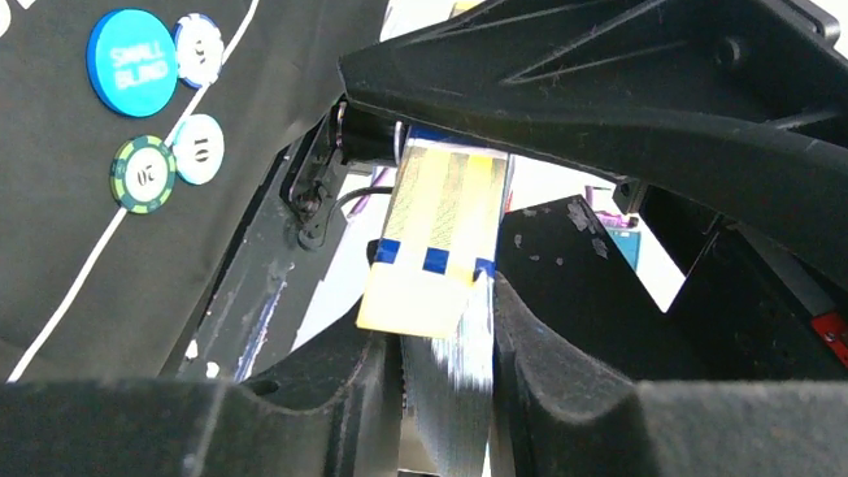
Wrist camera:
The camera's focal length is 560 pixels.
To be in line with the green-rimmed chip at [142, 170], the fingertips should slide 0.154 meters to the left.
With respect to the fingers, the white chip at [199, 44] is located on the left.
I need to move sideways to line up with the blue disc at [130, 48], and the move is 0.149 meters to the left.
The distance from the camera to the blue disc at [130, 48] comes out to 0.263 meters.
Measured along the approach axis, the fingertips are short of the green-rimmed chip at [142, 170] by 0.114 meters.
